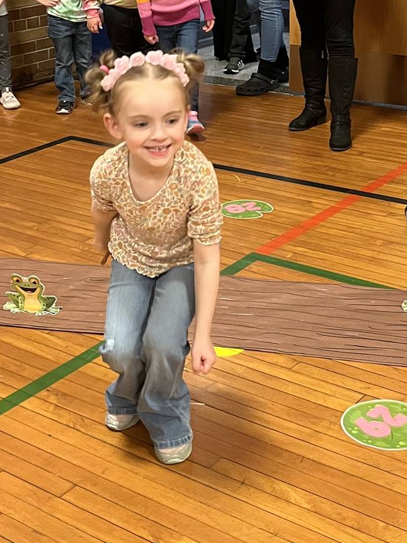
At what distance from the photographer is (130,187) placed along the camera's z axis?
6.87ft

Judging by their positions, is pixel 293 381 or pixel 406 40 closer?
pixel 293 381

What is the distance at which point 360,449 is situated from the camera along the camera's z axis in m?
2.30

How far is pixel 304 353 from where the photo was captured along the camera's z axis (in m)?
2.71

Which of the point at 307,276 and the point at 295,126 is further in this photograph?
the point at 295,126

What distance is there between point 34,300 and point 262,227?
964 mm

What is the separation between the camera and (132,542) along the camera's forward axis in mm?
2020

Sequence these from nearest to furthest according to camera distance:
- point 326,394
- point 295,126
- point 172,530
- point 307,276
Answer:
1. point 172,530
2. point 326,394
3. point 307,276
4. point 295,126

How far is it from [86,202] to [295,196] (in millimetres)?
827

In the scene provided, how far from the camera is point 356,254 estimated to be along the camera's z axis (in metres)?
3.33

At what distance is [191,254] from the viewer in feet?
7.18

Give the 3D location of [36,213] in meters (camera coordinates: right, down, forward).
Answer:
(-0.65, -0.22, 3.79)

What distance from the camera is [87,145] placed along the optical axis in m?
4.66

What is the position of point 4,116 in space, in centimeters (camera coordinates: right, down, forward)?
(-109, -85, 533)

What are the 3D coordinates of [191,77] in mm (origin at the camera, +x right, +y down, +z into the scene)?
(-24, -405, 2031)

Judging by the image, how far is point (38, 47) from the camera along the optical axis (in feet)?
19.7

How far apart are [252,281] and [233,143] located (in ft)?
5.31

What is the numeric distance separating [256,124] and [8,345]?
2416 mm

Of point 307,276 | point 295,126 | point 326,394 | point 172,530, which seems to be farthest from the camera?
point 295,126

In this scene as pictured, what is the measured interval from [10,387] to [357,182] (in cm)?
193

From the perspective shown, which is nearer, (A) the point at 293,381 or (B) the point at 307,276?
(A) the point at 293,381

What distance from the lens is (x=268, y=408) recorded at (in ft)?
8.09

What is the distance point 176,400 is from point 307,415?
368 mm
